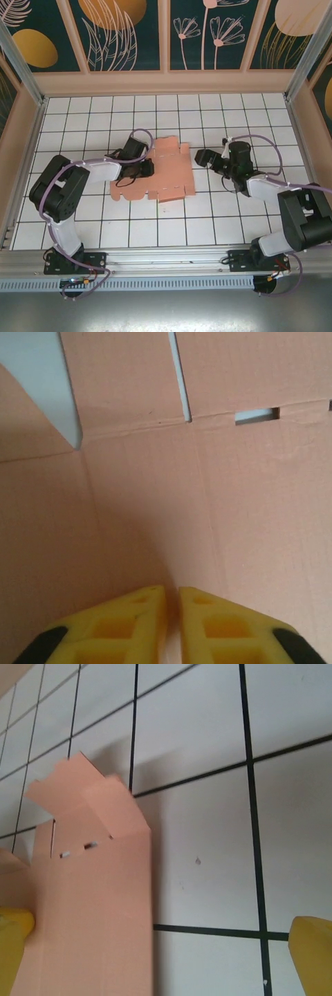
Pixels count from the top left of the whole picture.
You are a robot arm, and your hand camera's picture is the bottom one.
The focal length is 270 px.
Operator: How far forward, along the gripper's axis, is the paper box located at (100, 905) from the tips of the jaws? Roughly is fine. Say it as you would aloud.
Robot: four inches
